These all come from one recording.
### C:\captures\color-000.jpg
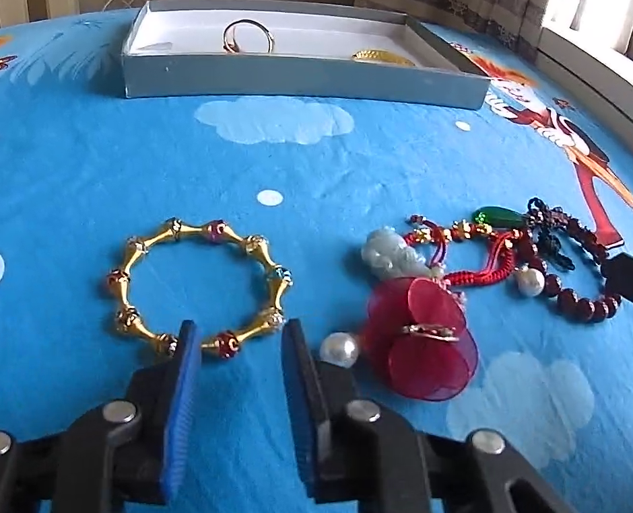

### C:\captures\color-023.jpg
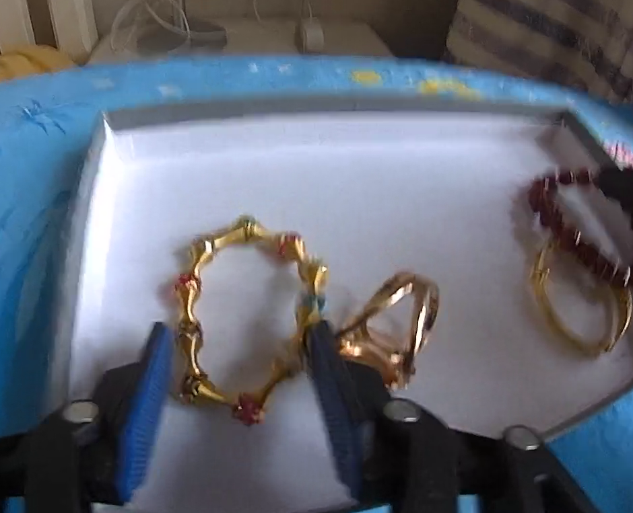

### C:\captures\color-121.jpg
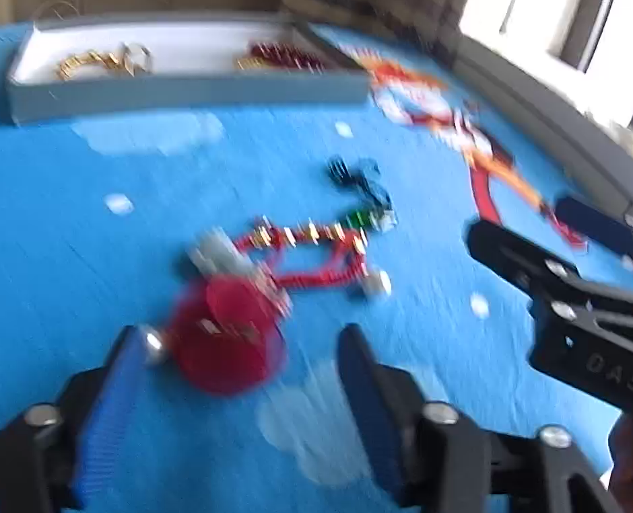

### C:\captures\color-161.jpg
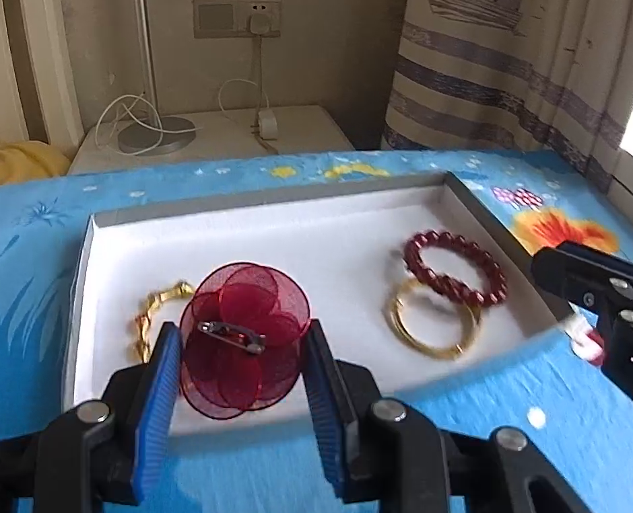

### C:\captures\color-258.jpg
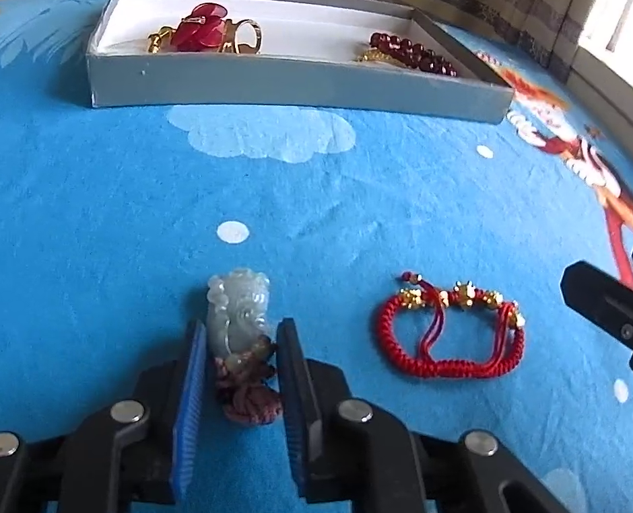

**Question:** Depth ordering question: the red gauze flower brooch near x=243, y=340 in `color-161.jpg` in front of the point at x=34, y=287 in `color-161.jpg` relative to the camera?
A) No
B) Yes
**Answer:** B) Yes

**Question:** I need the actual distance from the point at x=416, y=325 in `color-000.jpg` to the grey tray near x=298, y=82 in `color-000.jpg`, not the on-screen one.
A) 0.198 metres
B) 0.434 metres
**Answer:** A) 0.198 metres

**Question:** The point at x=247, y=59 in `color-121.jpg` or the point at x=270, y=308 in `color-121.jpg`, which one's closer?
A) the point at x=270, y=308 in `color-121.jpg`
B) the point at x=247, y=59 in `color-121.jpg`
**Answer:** A) the point at x=270, y=308 in `color-121.jpg`

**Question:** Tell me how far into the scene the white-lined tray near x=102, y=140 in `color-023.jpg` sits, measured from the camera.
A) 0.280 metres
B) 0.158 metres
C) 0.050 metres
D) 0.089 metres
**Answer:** B) 0.158 metres

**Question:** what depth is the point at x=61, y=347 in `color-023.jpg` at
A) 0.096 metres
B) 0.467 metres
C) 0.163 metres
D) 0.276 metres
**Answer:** A) 0.096 metres

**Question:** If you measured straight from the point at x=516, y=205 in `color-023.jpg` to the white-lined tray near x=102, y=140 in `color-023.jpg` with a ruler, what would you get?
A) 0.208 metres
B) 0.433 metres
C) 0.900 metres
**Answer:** A) 0.208 metres

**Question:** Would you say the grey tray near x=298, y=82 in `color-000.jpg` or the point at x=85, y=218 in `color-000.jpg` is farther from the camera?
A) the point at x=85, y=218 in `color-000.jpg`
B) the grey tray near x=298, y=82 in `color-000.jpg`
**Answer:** B) the grey tray near x=298, y=82 in `color-000.jpg`

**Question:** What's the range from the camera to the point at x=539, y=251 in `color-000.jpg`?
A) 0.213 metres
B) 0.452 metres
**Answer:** A) 0.213 metres

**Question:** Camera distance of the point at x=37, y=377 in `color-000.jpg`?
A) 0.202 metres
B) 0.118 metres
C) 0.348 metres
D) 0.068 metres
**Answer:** B) 0.118 metres

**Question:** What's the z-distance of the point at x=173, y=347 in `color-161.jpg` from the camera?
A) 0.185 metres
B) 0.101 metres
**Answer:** B) 0.101 metres

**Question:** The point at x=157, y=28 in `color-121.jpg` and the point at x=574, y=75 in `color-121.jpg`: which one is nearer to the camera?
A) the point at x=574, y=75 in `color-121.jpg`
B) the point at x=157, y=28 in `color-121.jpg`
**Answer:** B) the point at x=157, y=28 in `color-121.jpg`

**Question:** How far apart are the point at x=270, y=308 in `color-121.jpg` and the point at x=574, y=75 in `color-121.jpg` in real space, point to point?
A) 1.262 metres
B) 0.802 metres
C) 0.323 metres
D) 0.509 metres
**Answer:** B) 0.802 metres

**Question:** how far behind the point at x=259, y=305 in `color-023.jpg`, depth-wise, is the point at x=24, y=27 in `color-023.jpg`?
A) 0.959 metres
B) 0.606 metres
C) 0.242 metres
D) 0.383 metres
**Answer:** D) 0.383 metres

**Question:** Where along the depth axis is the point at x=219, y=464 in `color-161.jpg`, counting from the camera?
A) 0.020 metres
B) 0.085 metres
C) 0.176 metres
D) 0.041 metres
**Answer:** C) 0.176 metres

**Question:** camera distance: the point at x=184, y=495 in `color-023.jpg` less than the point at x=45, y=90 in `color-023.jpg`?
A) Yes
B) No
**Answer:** A) Yes

